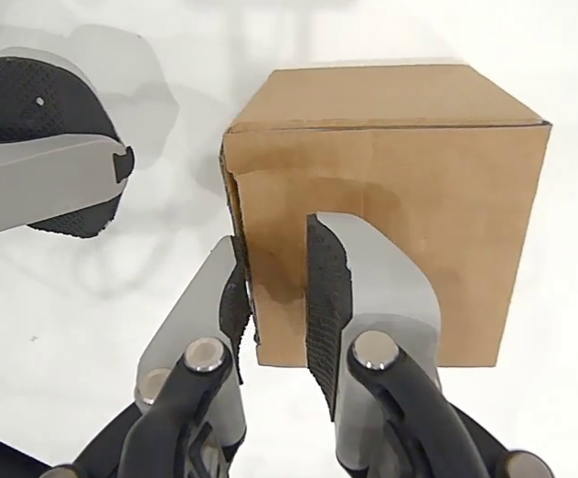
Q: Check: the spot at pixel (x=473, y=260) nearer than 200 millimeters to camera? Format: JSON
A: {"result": true}
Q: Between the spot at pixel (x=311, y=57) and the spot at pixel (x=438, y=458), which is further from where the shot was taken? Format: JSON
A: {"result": "spot at pixel (x=311, y=57)"}
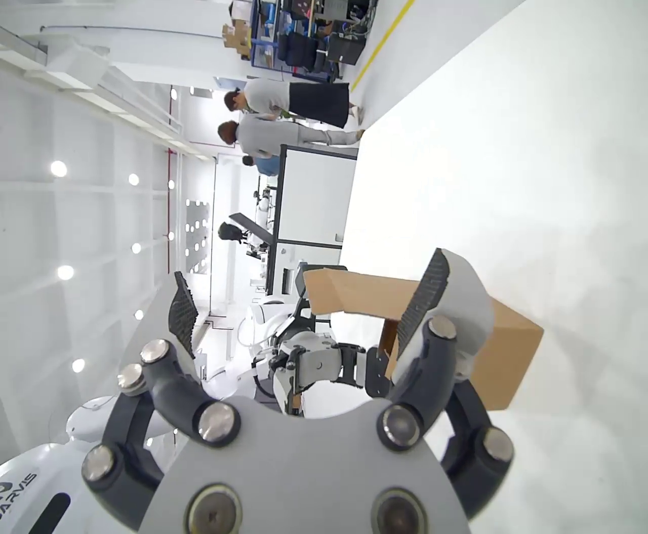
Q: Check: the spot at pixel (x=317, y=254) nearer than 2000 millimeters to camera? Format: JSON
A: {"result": true}
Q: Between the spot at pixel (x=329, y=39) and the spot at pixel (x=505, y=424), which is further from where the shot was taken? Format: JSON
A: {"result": "spot at pixel (x=329, y=39)"}
